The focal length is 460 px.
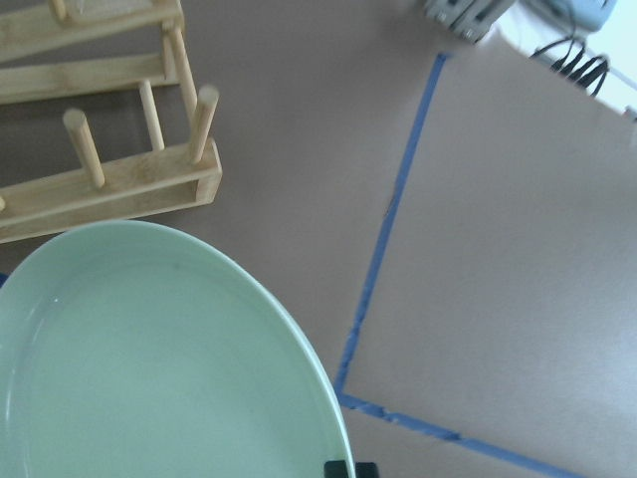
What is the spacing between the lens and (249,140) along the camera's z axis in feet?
1.290

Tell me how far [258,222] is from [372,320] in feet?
0.424

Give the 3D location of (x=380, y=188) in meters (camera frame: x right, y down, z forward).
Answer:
(0.057, -0.049, 0.426)

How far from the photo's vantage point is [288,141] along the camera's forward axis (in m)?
0.404

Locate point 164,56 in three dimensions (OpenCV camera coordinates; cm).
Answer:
(-11.9, -14.3, 35.6)

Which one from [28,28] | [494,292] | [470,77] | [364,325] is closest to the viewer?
[28,28]

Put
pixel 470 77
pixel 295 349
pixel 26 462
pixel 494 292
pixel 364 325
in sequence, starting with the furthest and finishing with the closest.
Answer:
pixel 470 77, pixel 494 292, pixel 364 325, pixel 26 462, pixel 295 349

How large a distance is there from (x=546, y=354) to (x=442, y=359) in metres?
0.118

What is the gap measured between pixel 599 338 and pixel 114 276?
47.6cm

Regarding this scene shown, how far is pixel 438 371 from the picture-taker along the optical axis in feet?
1.353

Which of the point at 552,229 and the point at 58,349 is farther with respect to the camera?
the point at 552,229

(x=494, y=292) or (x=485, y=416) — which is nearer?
(x=485, y=416)

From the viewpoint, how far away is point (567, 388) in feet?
1.489

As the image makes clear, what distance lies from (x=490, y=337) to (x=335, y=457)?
303 millimetres

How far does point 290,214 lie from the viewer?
393 mm

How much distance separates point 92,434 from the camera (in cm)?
20.6

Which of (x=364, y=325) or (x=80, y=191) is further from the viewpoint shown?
(x=364, y=325)

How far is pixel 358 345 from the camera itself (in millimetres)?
393

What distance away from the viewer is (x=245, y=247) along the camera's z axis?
37.7 cm

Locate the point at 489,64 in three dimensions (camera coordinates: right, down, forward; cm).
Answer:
(18.0, -18.8, 49.0)

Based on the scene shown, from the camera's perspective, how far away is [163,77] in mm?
370

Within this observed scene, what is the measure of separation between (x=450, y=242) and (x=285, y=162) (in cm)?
17.3

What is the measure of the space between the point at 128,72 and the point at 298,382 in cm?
29.2
